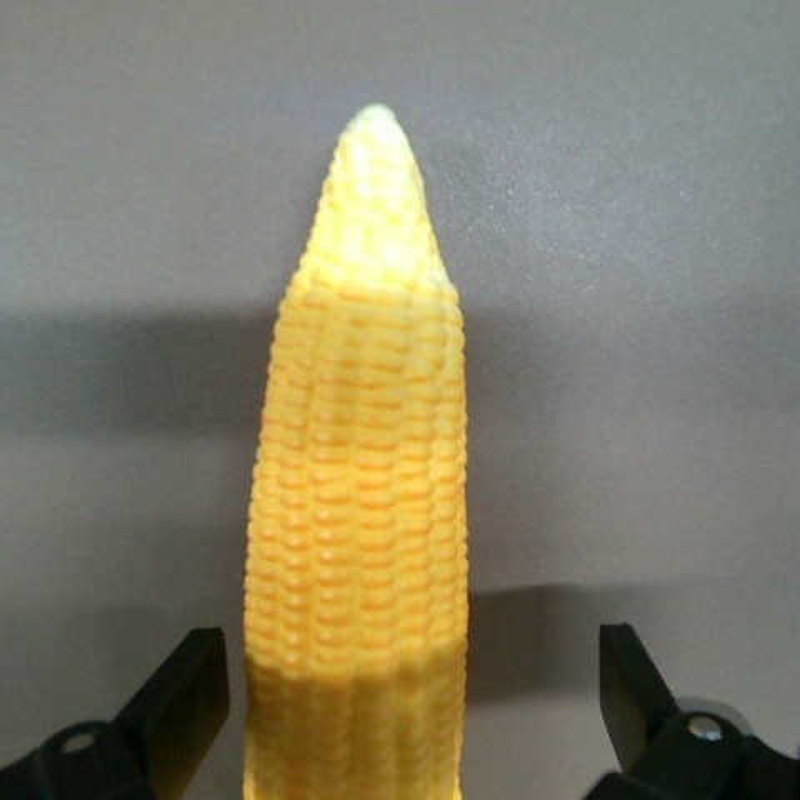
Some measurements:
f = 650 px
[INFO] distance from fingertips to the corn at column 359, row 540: 2 inches
